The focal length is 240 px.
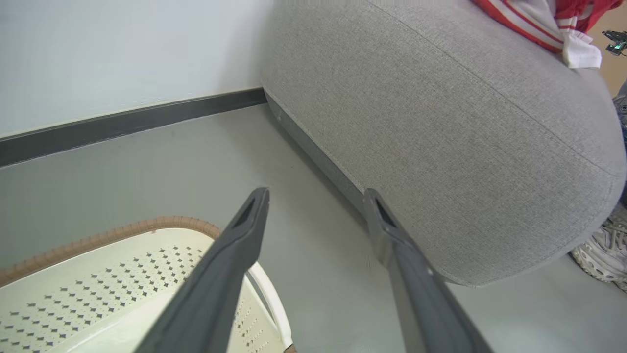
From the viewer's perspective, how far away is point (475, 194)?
0.886ft

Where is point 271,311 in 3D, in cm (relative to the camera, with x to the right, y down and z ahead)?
(-4.0, 11.6, 21.9)

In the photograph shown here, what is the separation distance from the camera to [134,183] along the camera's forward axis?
0.39m

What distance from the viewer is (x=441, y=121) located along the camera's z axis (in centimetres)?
27.0

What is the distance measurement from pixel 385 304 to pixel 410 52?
1.293 feet

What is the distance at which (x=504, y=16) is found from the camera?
309 millimetres

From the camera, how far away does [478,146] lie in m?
0.25

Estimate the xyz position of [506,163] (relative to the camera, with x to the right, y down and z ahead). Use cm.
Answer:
(20.0, -2.5, 24.4)

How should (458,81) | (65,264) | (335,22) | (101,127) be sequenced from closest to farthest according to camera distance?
(65,264) < (458,81) < (335,22) < (101,127)

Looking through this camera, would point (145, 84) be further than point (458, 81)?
Yes

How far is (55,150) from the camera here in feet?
1.22

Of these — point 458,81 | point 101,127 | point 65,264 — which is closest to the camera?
point 65,264

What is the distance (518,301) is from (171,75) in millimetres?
839

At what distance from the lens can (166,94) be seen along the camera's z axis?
1.497ft

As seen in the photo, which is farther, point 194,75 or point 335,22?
point 194,75

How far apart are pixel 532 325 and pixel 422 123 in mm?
520

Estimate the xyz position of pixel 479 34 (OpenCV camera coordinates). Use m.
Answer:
(0.196, -0.183, 0.275)

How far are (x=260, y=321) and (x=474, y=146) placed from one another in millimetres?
296

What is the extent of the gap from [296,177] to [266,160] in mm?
75

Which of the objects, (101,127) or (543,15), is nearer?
(543,15)

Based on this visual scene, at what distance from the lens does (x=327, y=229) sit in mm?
470

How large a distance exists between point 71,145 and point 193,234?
1.134 feet

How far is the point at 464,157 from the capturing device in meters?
0.27
